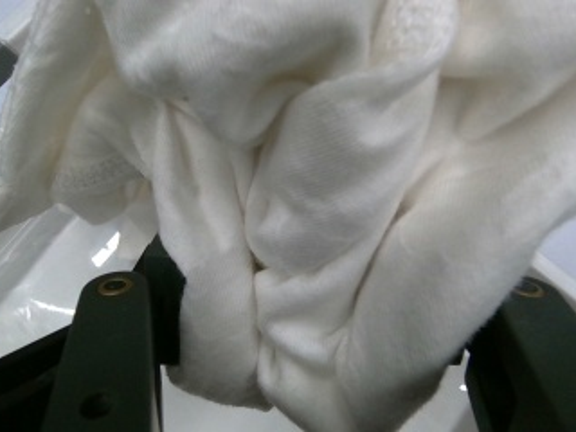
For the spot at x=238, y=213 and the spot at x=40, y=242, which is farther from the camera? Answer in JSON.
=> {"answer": "spot at x=40, y=242"}
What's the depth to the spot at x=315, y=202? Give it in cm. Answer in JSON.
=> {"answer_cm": 6.3}
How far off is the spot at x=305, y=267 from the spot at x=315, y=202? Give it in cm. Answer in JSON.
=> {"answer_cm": 1.3}
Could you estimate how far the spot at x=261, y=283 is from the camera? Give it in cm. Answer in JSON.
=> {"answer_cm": 7.3}
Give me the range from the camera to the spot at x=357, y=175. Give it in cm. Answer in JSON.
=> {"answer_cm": 6.1}
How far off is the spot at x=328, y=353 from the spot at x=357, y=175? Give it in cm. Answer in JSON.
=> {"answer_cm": 3.3}
